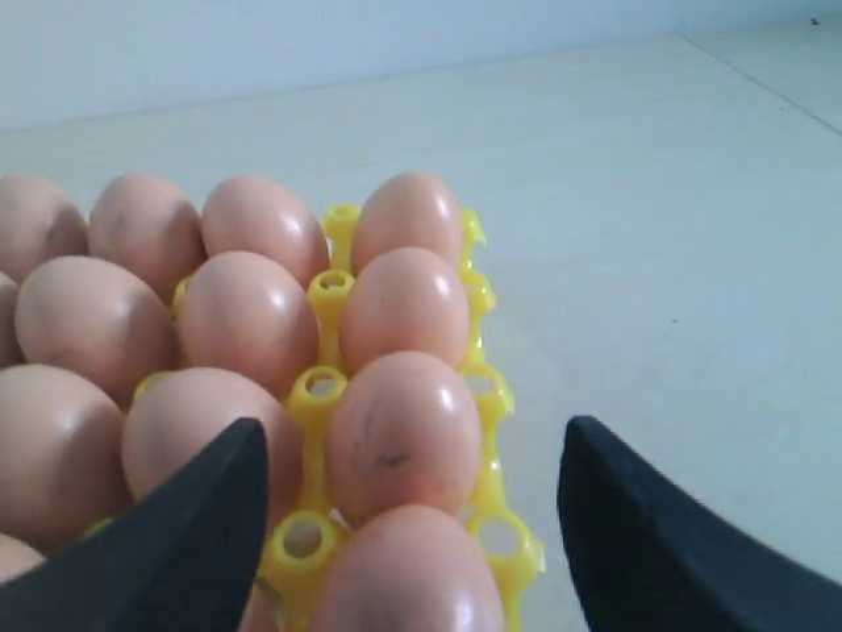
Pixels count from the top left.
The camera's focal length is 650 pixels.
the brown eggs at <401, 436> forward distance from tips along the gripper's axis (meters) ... 0.04
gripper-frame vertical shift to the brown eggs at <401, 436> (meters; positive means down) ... 0.02
